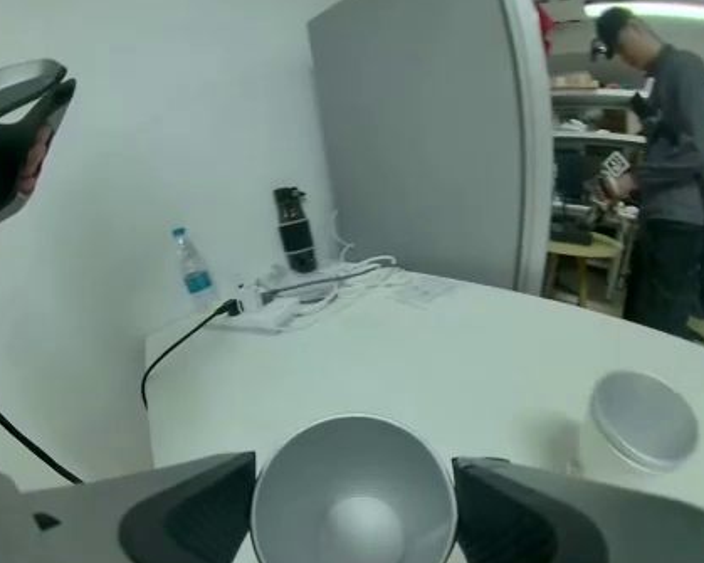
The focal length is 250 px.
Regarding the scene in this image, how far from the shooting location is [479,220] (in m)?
0.54

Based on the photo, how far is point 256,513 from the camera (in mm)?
61

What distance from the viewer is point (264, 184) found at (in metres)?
0.73

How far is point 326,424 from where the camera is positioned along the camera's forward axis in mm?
86

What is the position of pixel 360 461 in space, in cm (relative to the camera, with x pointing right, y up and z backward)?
(0.3, -7.1, -8.6)

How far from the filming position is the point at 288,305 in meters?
0.49

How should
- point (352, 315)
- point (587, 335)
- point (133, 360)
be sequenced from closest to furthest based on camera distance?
point (587, 335), point (352, 315), point (133, 360)

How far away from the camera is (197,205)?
61.7 centimetres

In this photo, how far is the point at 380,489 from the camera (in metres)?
0.08

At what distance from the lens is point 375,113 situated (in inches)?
23.77

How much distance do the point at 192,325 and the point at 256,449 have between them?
1.529ft

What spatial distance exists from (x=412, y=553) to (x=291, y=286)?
1.775ft

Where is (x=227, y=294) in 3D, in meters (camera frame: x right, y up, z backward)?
(-0.357, -0.029, -0.694)

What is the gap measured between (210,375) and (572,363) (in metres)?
0.52

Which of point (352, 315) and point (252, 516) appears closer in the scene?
point (252, 516)

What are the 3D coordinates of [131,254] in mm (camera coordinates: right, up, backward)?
(-537, 91, -523)

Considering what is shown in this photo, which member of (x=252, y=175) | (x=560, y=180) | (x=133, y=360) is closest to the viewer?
(x=133, y=360)

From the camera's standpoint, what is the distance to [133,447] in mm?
512

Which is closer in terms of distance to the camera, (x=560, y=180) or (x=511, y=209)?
(x=511, y=209)

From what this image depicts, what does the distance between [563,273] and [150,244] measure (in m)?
3.00

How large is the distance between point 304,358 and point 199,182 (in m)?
0.56

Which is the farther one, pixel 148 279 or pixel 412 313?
pixel 148 279

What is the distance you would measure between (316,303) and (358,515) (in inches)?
18.43
